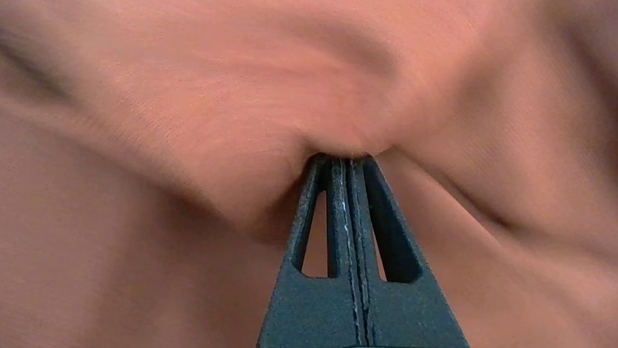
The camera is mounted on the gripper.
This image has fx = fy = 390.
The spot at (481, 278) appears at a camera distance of 13.0 cm.
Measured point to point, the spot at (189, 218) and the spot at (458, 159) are 9.3 cm apart.
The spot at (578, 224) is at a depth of 14.1 cm.
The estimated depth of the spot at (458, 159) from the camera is 13.7 cm.
